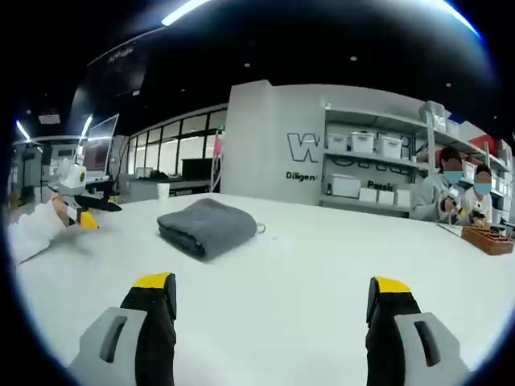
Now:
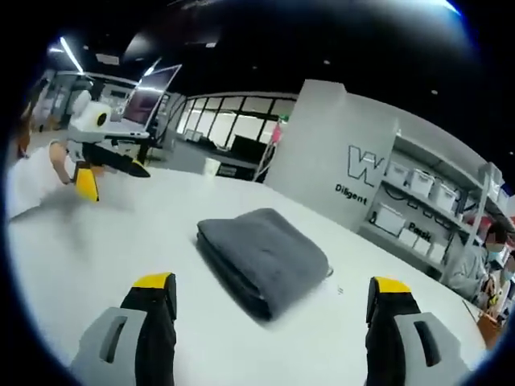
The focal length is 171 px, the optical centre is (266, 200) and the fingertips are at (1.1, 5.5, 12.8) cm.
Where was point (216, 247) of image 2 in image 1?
[169, 227]
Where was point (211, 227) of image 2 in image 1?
[165, 218]
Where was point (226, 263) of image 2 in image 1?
[176, 232]
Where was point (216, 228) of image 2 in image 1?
[168, 217]
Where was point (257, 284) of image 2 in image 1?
[195, 236]
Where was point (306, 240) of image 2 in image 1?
[233, 209]
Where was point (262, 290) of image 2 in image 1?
[198, 239]
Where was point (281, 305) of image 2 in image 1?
[217, 249]
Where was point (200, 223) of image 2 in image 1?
[158, 219]
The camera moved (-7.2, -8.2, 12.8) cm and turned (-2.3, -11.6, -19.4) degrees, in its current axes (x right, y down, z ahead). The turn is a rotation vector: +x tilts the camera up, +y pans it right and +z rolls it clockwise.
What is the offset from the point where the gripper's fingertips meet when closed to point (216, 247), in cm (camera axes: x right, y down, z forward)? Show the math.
Same point in image 1: (169, 227)
Lens distortion: too large to triangulate
Estimated depth ≈ 22.4 cm
Right of the camera ≈ -7.0 cm
Down from the camera ≈ 6.5 cm
Offset = (right, down, depth) − fingertips = (-7.0, 6.5, 22.4) − (1.1, 5.5, 12.8) = (-8.1, 1.0, 9.6) cm
Between the fingers? no
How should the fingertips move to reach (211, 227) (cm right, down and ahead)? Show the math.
Same point in image 1: (165, 218)
Lens distortion: too large to triangulate
Estimated depth ≈ 25.4 cm
Right of the camera ≈ -8.6 cm
Down from the camera ≈ 4.1 cm
Offset = (right, down, depth) − fingertips = (-8.6, 4.1, 25.4) − (1.1, 5.5, 12.8) = (-9.7, -1.4, 12.6) cm
Between the fingers? no
